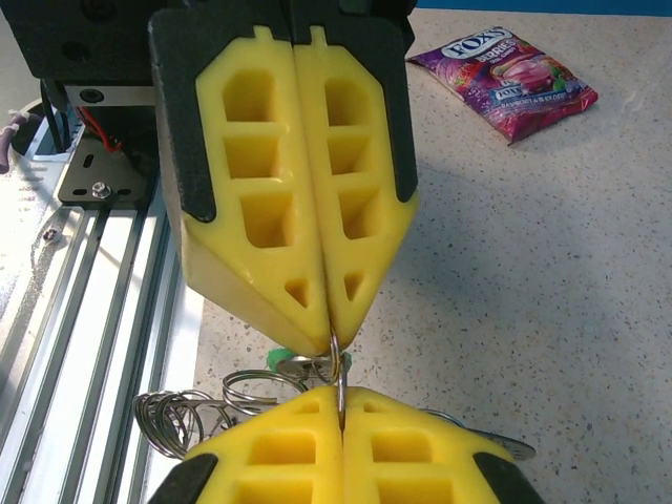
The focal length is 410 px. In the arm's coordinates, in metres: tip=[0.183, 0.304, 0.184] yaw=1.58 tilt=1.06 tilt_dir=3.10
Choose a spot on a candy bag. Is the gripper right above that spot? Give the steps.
Candy bag: at (511, 83)
Going straight down, the gripper lands at: (316, 483)
Offset right in the picture ≈ 0.185 m
Offset up in the picture ≈ 0.350 m
Picture right, in the arm's axes = (cos(yaw), sin(yaw)) = (cos(1.58), sin(1.58)) = (-0.009, 1.000)
Picture up, in the arm's axes = (-sin(yaw), cos(yaw)) = (-1.000, -0.009)
Move = offset right · picture right + offset up · picture up = 0.185 · (-0.009, 1.000) + 0.350 · (-1.000, -0.009) = (-0.352, 0.182) m
Target = tip + move = (0.183, 0.304) + (-0.352, 0.182) = (-0.169, 0.486) m
Length of the move = √((-0.352)² + 0.182²) = 0.396 m
Lined up (within 0.02 m)? 0.396 ≥ 0.02, so no
